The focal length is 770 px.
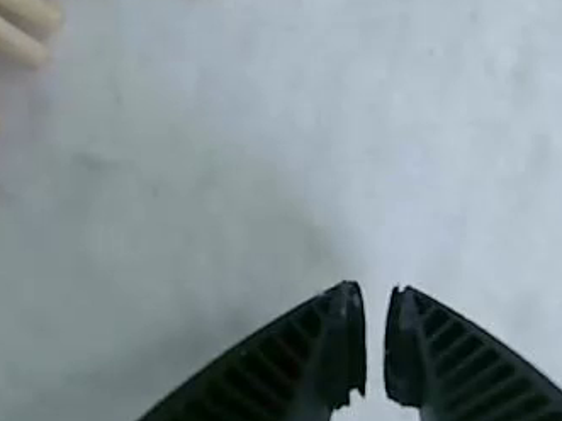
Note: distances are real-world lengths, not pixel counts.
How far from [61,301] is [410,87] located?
73 mm

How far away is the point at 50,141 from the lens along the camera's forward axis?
0.440ft

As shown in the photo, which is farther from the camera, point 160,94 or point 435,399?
point 160,94

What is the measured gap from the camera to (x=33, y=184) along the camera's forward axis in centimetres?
13.4

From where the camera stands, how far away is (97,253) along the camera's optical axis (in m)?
0.137

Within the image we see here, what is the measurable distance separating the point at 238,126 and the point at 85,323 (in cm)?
4.3

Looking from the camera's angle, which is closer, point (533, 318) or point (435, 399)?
point (435, 399)

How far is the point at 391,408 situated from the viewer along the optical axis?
0.481ft

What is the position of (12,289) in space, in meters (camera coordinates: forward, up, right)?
(0.134, -0.013, -0.044)

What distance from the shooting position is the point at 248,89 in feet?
0.460

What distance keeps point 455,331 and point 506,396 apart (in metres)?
0.017

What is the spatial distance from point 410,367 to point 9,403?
0.221ft

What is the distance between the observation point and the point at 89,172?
13.6cm

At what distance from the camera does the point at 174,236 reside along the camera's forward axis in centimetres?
13.9

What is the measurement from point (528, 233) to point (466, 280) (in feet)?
0.055

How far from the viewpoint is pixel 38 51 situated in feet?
0.426

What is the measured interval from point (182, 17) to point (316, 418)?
0.237 ft

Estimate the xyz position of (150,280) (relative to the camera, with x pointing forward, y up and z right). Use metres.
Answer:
(0.138, -0.012, -0.022)

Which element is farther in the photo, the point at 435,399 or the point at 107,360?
the point at 107,360

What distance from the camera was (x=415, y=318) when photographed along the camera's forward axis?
11.8 cm

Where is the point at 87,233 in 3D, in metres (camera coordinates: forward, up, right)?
(0.136, -0.004, -0.032)
